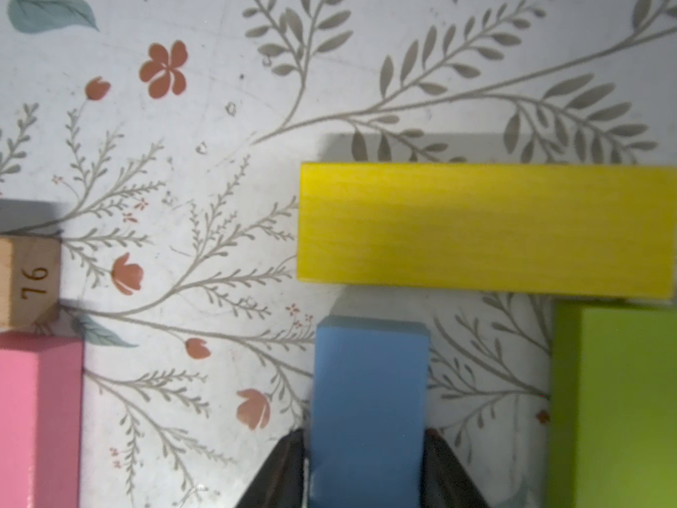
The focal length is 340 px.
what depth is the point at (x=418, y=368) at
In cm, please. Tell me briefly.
From the viewpoint of this photo, the point at (x=418, y=368) is 8.0cm away.
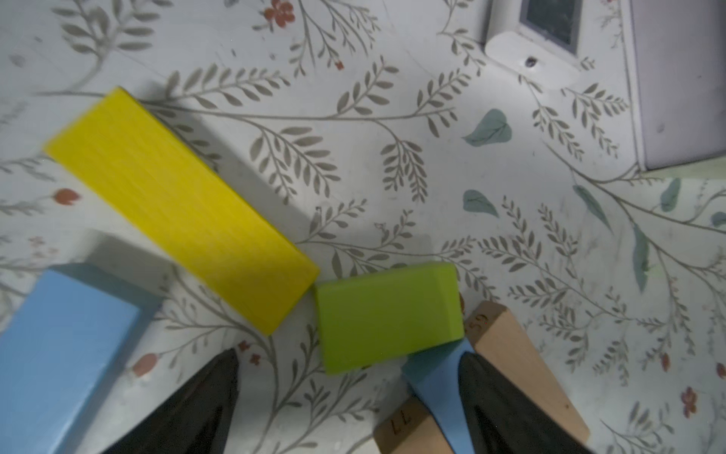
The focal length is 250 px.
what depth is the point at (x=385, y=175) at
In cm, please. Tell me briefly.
From the viewpoint of this photo, the point at (x=385, y=175) is 12.1cm away.
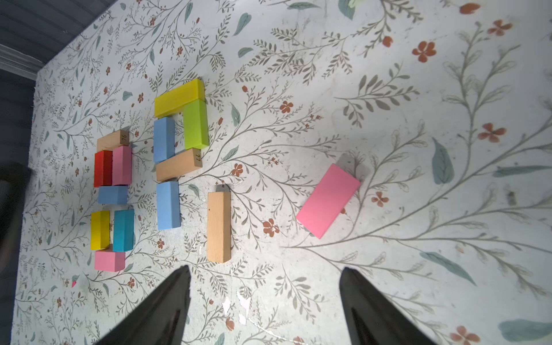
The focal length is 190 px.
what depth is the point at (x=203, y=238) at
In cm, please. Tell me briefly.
From the viewpoint of this photo, the point at (x=203, y=238) is 25.3cm away.
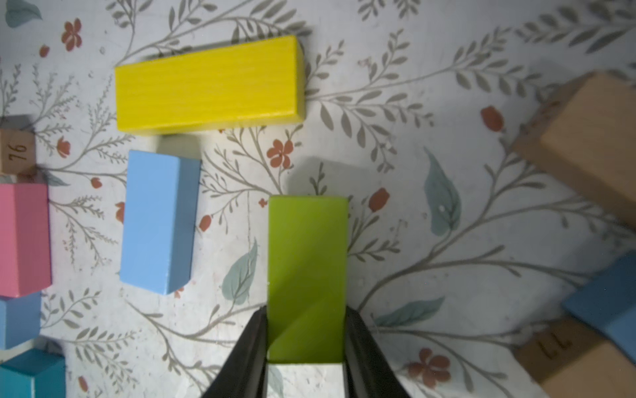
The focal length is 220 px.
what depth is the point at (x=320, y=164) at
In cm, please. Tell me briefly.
From the viewpoint of this photo, the point at (x=320, y=164) is 9.9cm away.
